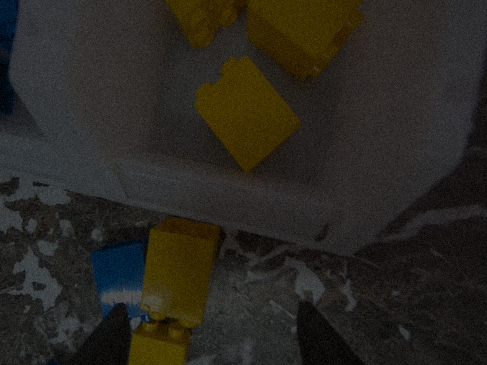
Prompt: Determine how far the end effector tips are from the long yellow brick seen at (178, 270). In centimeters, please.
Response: 3.4

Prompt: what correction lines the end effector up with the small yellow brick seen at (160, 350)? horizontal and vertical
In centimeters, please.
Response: left 2.7, then down 6.1

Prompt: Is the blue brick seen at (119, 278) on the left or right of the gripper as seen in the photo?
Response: left

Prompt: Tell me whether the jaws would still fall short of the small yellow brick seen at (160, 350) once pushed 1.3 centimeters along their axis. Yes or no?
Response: yes

